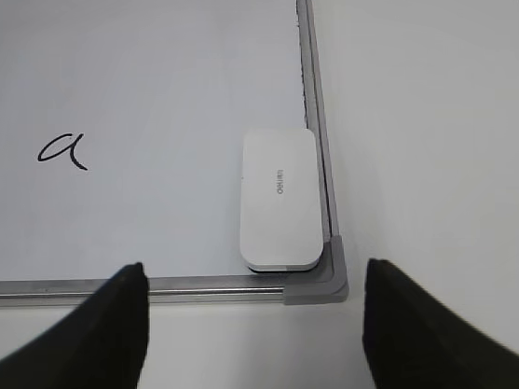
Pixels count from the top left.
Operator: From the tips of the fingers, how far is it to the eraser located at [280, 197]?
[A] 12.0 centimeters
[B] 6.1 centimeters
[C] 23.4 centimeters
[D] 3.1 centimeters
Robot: [C]
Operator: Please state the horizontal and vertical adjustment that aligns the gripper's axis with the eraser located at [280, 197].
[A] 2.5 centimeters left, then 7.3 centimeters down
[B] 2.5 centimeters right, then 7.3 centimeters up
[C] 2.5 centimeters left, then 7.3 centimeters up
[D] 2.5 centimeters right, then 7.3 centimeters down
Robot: [D]
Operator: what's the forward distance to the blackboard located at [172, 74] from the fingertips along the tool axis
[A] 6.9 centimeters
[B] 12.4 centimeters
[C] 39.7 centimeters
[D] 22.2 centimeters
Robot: [C]
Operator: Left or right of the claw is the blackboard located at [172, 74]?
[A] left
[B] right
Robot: [A]
